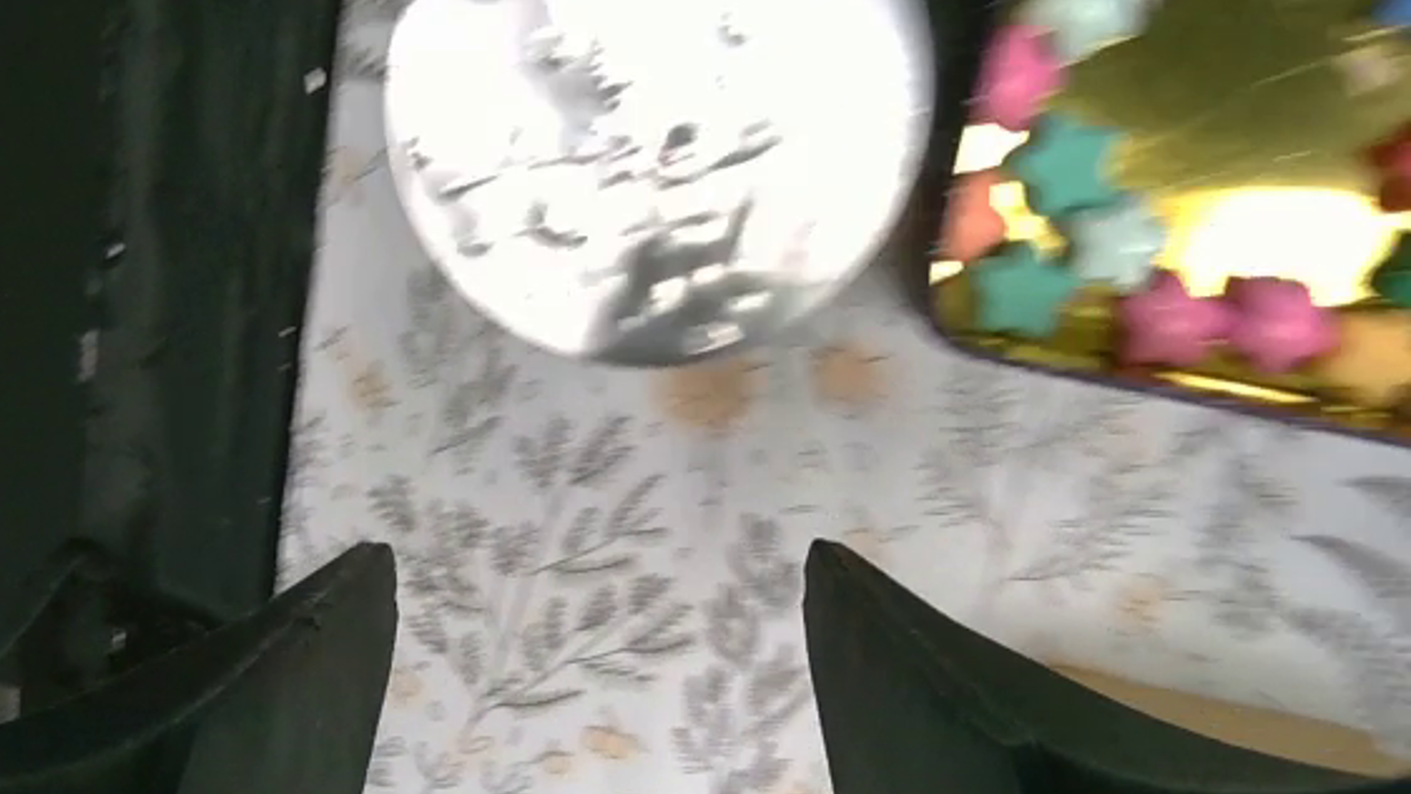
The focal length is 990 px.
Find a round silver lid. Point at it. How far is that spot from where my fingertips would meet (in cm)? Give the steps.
Where the fingertips would meet: at (599, 565), depth ≈ 14.9 cm
Round silver lid: at (661, 74), depth ≈ 15.2 cm
Forward = object depth - fingertip depth = 15.2 - 14.9 = 0.3 cm
Right of the fingertips ≈ 1.0 cm
Down from the fingertips ≈ -7.5 cm
Distance = √(forward² + right² + down²) = √(0.3² + 1.0² + (-7.5)²) = 7.6 cm
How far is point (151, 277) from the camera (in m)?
0.29
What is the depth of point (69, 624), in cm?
33.0
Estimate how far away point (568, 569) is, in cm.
29.3
